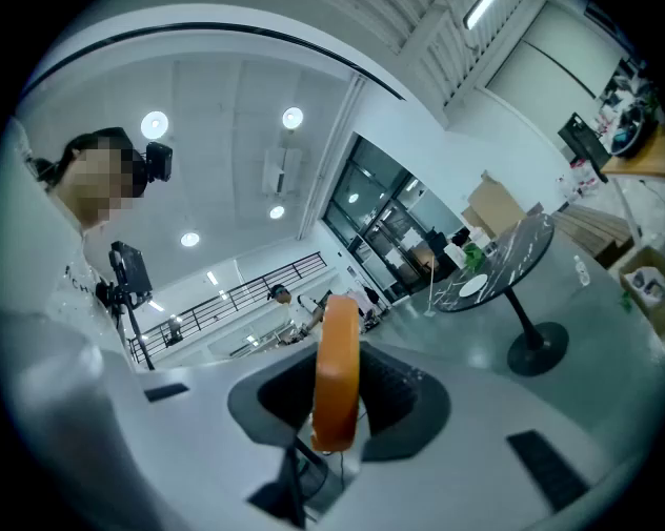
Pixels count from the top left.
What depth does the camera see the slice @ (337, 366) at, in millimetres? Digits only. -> 76
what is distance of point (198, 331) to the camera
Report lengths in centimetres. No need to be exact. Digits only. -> 375
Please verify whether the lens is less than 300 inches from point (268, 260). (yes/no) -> Yes.
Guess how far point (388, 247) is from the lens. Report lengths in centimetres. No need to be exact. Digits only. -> 471
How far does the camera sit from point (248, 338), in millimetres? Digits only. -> 5041
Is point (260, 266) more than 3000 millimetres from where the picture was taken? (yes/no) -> Yes.
